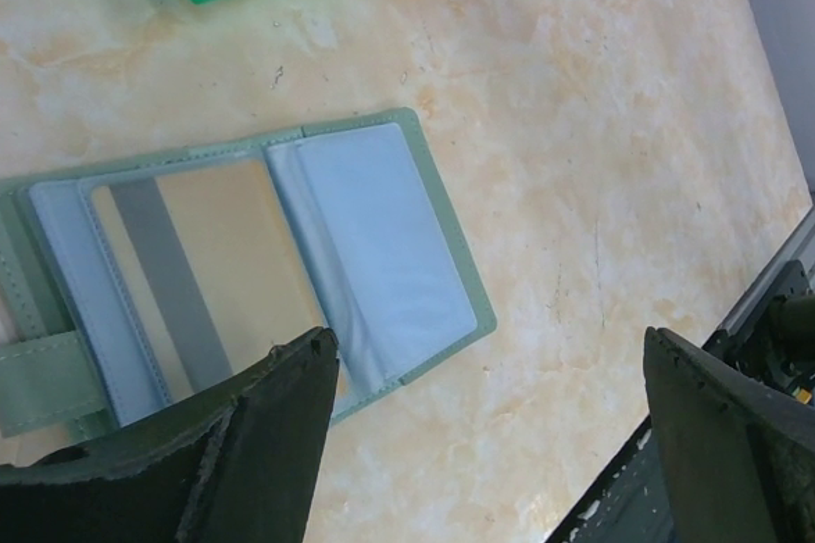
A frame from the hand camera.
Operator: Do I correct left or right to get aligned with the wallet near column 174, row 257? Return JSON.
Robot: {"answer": "left"}
